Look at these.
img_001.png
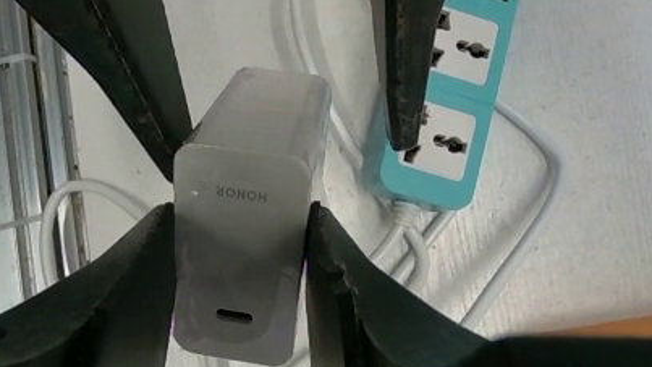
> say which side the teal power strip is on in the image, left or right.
Right
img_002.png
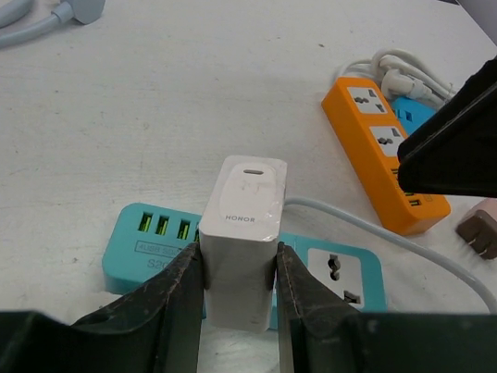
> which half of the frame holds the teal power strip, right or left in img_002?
Right
